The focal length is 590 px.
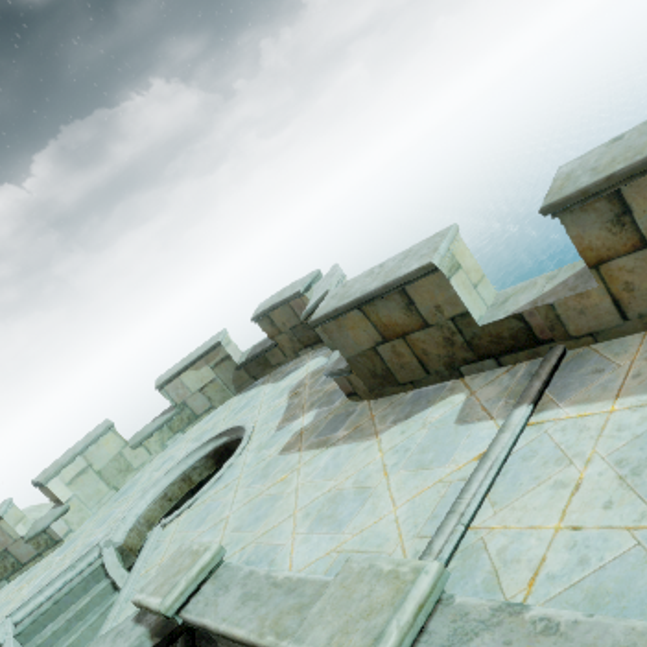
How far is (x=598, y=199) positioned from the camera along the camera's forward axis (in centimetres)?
491

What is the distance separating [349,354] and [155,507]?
6848 mm

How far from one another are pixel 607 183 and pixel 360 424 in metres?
4.33

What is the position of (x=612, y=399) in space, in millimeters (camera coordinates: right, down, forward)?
(2350, 636, 4705)

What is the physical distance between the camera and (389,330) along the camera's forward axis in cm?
730

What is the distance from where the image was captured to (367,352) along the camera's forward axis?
25.6 ft

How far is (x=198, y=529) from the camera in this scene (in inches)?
329

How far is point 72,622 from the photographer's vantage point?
34.1 feet

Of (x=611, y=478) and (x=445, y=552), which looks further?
(x=445, y=552)

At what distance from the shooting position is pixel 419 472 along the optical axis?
5.68m

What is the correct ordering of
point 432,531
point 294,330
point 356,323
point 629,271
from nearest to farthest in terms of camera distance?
point 432,531, point 629,271, point 356,323, point 294,330

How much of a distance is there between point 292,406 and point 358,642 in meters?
7.44

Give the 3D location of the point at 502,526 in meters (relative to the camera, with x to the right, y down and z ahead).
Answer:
(1.32, 1.51, 4.20)

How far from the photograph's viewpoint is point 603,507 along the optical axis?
147 inches

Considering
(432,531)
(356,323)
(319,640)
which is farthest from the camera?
(356,323)

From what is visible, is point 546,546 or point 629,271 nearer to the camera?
point 546,546

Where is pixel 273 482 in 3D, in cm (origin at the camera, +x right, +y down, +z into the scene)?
(-69, 225, 806)

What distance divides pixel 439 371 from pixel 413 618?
3989 mm

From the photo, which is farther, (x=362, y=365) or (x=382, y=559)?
(x=362, y=365)

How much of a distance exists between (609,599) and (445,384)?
414 cm

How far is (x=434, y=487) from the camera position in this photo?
5.27 meters

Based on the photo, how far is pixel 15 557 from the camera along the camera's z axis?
44.3 ft

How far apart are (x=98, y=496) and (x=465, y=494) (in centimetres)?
1217
